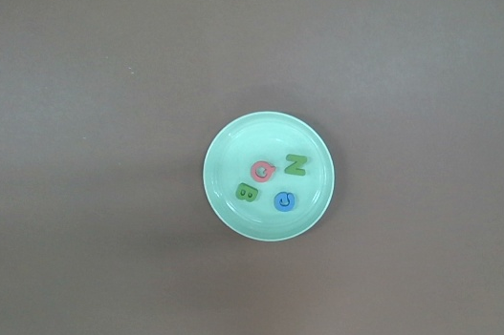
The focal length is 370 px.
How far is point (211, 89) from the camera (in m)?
0.548
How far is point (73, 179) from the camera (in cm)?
59.1
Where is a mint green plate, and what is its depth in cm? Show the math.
Location: (268, 204)
Edges: (222, 130), (315, 222)
Size in the image = √((315 − 222)² + (222 − 130)²) = 131 px
True size ≈ 19.7 cm
Distance = focal length × true size ÷ size in the image = 370 × 19.7 ÷ 131 = 55.6 cm
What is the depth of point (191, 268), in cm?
62.9
